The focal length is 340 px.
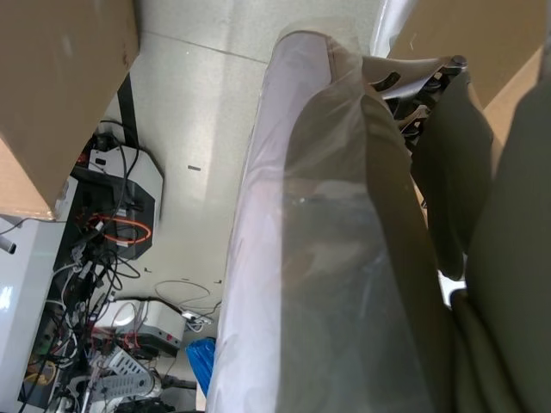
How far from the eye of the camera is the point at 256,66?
76.0cm

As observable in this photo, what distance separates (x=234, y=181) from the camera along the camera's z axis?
3.798 ft

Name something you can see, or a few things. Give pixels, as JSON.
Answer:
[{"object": "white-grey box", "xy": [133, 185]}, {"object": "pale floor", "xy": [214, 111]}, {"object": "brown cardboard panel", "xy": [61, 95]}]

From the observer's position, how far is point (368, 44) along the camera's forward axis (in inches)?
26.03

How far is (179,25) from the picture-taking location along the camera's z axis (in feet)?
2.30

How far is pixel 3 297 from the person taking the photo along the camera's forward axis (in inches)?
27.57
